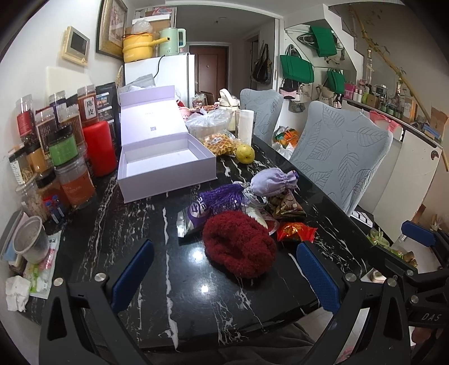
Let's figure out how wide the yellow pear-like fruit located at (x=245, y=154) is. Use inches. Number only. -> 2.1
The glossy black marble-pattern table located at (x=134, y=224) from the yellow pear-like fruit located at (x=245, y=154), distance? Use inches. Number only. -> 12.5
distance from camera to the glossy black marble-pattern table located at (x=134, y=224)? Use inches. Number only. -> 11.0
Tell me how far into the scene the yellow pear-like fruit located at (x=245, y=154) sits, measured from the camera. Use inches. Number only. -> 17.6
